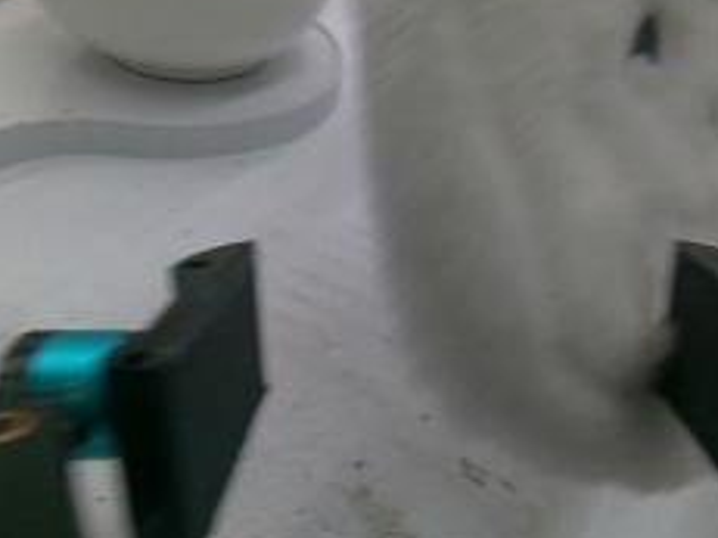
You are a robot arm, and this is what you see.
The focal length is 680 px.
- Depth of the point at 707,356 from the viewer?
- It's roughly 9.3 centimeters from the lens.
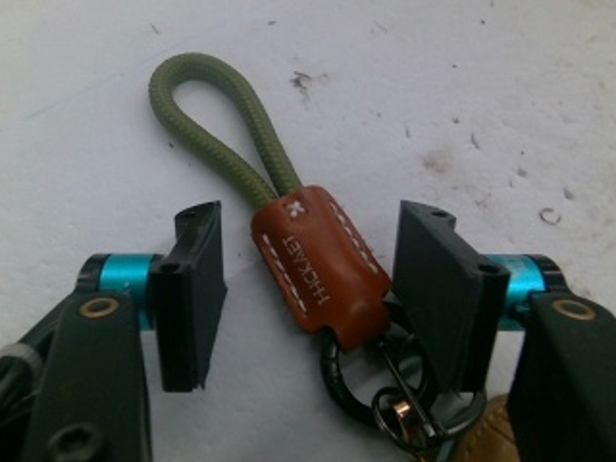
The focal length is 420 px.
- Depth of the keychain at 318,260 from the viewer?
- It's roughly 9.6 centimeters from the lens.
